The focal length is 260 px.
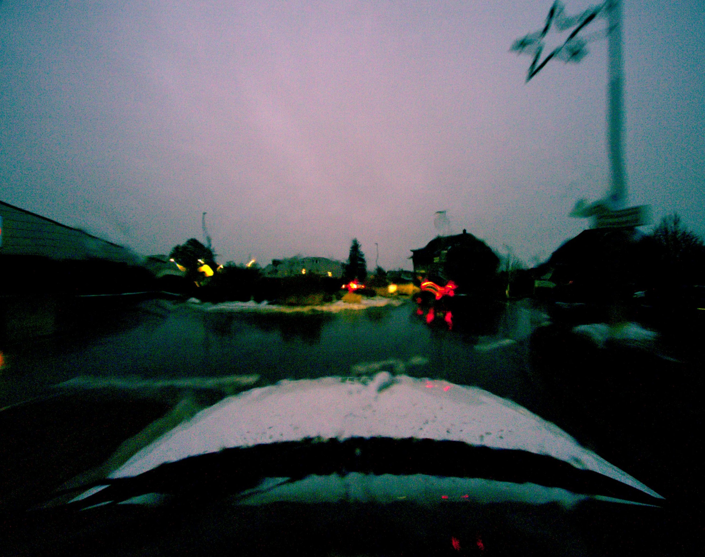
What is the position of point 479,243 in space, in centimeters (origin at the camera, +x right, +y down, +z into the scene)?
(1527, -416, 3289)

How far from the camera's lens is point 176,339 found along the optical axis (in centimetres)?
631

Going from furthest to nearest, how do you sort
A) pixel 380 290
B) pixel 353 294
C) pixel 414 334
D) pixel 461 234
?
pixel 461 234, pixel 380 290, pixel 353 294, pixel 414 334

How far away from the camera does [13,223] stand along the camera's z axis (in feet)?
70.2

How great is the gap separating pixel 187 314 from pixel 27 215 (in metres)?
23.6

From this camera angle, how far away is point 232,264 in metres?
13.8

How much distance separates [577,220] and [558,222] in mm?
251

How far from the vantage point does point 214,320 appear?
13766 mm

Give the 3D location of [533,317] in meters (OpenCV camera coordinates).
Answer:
(12.17, 2.79, 18.23)

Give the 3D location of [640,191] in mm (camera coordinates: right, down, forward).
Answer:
(4436, -1324, 4126)

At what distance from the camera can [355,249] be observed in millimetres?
79524

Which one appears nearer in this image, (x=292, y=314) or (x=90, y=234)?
(x=292, y=314)

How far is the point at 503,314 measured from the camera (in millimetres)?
24148

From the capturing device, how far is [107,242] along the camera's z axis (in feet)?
86.8

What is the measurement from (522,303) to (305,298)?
581 inches

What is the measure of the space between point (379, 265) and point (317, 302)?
39986 mm

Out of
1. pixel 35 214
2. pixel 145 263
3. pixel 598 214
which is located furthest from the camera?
pixel 145 263

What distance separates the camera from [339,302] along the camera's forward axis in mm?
13091

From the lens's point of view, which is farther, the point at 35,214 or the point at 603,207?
the point at 35,214

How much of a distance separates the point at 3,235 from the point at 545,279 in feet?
134

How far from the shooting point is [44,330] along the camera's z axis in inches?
92.4

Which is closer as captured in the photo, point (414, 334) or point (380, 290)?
point (414, 334)

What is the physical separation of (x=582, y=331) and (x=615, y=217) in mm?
1995
